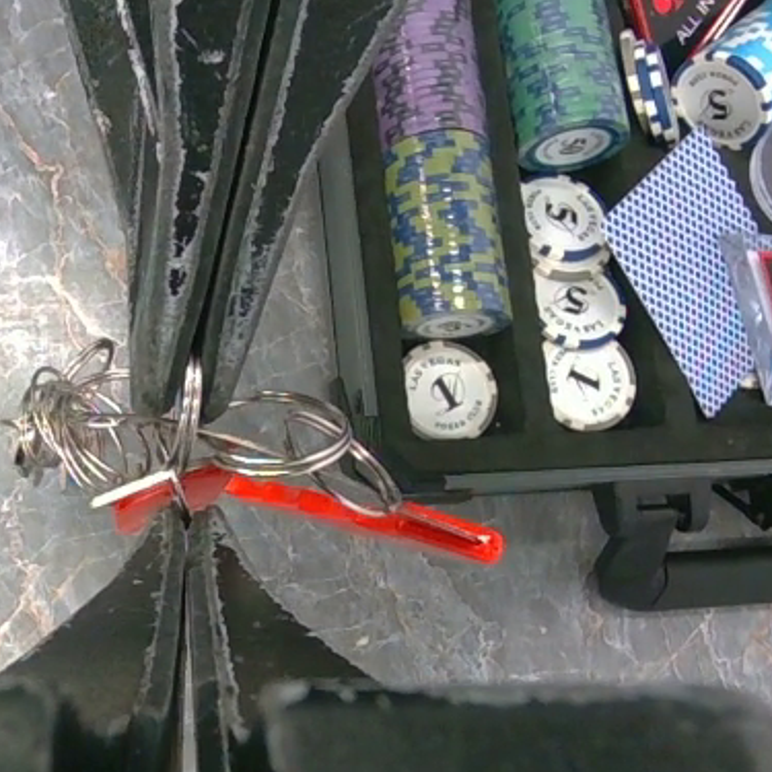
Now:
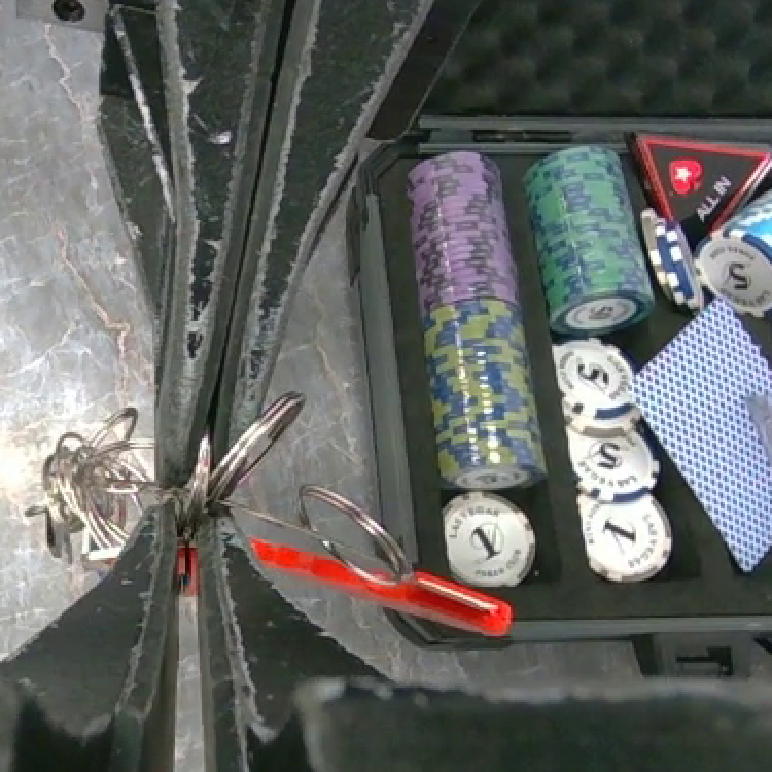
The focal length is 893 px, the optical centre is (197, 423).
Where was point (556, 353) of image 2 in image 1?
[524, 191]
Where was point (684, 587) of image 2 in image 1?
[647, 435]
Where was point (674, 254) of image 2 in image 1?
[653, 79]
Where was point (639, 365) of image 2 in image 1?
[611, 202]
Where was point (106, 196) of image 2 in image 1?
[31, 23]
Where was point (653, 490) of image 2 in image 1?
[619, 336]
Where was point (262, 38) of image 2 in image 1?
moved
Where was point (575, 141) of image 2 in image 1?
out of view
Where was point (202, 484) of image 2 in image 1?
moved
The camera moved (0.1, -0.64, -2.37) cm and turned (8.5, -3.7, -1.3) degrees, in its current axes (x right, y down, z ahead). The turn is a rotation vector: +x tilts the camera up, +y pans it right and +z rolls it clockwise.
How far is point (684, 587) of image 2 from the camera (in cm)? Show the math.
Same point in image 1: (647, 435)
Lens distortion: small
Without the rotation = (647, 435) rotated by (-8.5, 3.7, 1.3) degrees = (727, 583)
Shift in x = 727 - 684 = 43 px
Pixels from centre = 727 - 197 = 530 px
Depth = (focal length · move right - pixels from centre · move ahead) / shift = (893 · 0.1 - 530 · (-2.37)) / 43 = (89.3 - (-1256.1)) / 43 = 1345.4 / 43 = 31.3 cm
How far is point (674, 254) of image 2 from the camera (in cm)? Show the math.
Same point in image 1: (653, 79)
Lens distortion: small
Without the rotation = (653, 79) rotated by (-8.5, 3.7, 1.3) degrees = (712, 225)
Shift in x = 712 - 674 = 38 px
Pixels from centre = 712 - 197 = 515 px
Depth = (focal length · move right - pixels from centre · move ahead) / shift = (893 · 0.1 - 515 · (-2.37)) / 38 = (89.3 - (-1220.55)) / 38 = 1309.85 / 38 = 34.5 cm
